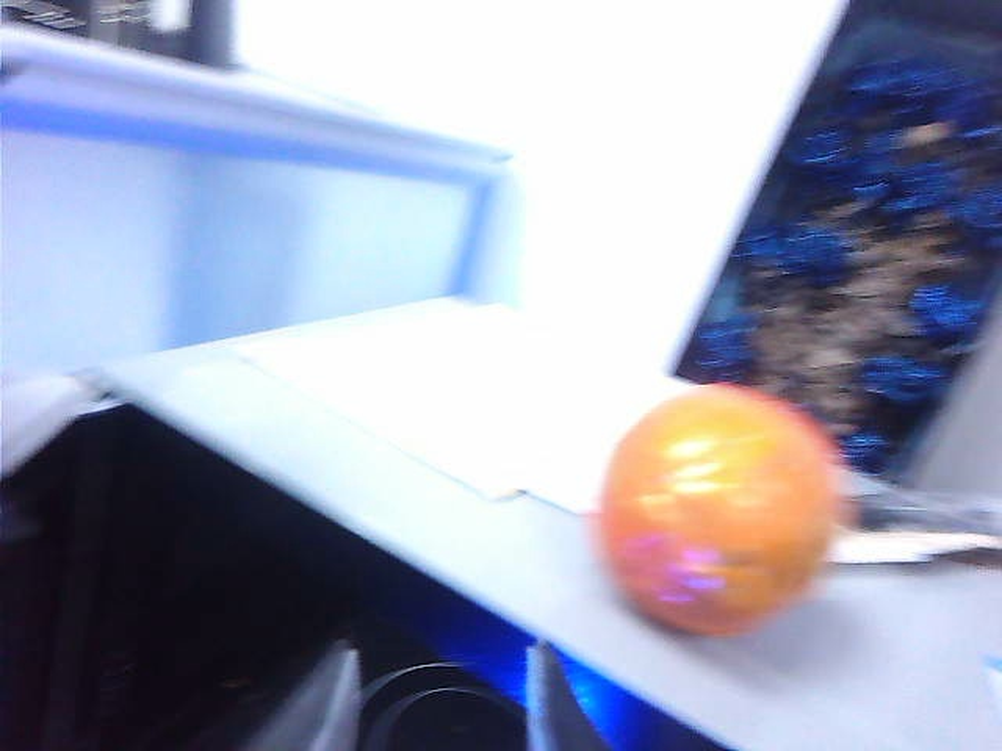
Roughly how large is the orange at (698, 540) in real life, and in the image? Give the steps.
Physical span: about 7.8 cm
Opposite edges: (650, 619), (783, 403)
Apparent span = sqrt((783 - 650)^2 + (619 - 403)^2) = 254 px
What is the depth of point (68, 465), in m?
0.255
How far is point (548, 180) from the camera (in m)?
0.832
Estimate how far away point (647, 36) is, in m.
0.750
